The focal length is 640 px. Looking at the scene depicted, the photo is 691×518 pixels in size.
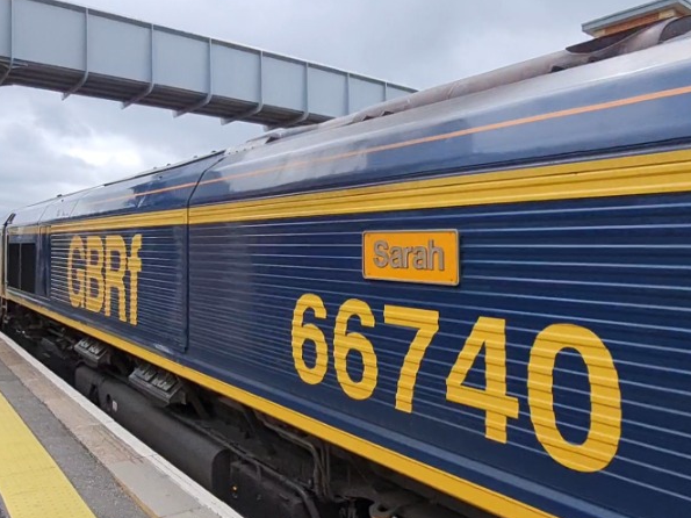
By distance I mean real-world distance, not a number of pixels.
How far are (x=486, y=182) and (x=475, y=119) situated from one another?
30cm

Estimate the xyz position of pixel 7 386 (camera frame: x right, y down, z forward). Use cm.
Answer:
(-377, 142, 709)

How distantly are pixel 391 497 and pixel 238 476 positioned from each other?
1.78 m

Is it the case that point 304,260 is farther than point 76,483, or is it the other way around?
point 76,483

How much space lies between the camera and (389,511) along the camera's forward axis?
303 cm

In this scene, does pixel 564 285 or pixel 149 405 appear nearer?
pixel 564 285

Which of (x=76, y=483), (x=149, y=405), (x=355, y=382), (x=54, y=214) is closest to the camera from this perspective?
(x=355, y=382)

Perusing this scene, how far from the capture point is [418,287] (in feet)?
8.60

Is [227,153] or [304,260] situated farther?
[227,153]

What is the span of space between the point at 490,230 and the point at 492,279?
18 centimetres

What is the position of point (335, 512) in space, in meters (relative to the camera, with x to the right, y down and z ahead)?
(-0.06, 1.54, 3.87)

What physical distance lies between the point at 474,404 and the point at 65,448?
3.75 meters

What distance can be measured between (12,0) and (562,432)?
41.7ft

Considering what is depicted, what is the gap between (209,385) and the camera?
431 centimetres

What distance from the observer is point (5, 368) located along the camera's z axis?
26.5 ft

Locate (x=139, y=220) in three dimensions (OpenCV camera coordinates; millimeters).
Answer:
(-1771, -335, 5479)

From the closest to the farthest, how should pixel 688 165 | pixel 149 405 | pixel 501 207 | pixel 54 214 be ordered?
pixel 688 165 < pixel 501 207 < pixel 149 405 < pixel 54 214

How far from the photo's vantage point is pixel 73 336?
830cm

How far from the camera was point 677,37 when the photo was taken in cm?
230

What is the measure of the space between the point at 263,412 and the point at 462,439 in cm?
184

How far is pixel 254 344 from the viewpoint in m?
3.81

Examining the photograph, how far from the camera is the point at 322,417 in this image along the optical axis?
3.15m

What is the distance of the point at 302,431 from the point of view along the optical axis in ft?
12.1
